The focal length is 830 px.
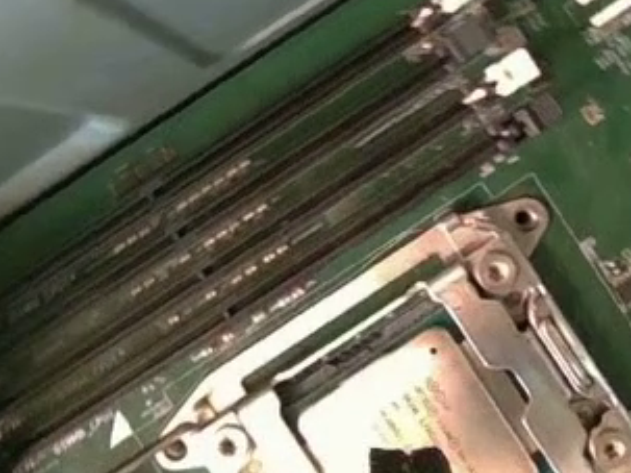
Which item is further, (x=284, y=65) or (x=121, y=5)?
(x=284, y=65)

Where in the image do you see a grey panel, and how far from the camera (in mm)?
(11, 3), 90 mm

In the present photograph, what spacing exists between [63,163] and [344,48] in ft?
0.22

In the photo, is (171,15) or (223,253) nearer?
(171,15)

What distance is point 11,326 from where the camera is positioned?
19.1 cm

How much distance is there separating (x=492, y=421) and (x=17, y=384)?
105mm

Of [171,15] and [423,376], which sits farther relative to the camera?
[423,376]

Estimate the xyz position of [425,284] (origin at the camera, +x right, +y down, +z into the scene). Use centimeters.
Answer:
(2.4, 1.0, 17.8)

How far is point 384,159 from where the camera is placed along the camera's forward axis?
0.590 ft

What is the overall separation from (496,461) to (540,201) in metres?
0.06

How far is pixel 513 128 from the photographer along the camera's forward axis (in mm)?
166

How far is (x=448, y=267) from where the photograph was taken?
0.18 m

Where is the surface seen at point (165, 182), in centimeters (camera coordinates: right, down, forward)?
(-3.3, -1.2, 18.4)

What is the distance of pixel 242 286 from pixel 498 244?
0.187 ft

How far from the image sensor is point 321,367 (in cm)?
18.6

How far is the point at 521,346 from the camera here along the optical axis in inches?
6.99

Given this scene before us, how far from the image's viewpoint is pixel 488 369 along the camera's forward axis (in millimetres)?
179

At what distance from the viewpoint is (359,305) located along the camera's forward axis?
0.18m
